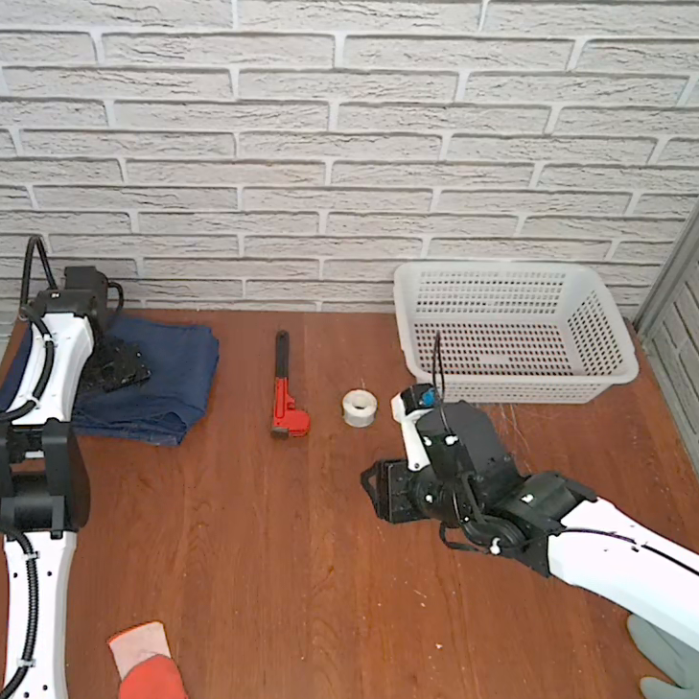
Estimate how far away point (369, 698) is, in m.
0.836
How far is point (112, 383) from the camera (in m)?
1.017
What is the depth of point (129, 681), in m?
0.836
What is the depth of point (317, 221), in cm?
113.4
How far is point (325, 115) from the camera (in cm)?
99.1
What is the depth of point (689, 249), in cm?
113.8
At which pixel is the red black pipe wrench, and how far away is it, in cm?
(289, 420), 108.9 cm
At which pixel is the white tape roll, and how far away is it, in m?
(361, 408), 1.099 m
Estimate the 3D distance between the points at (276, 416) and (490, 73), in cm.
57.3
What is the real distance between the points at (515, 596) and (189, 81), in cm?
82.4
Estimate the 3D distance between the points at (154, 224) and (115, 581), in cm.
56.5
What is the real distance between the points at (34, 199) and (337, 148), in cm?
48.1
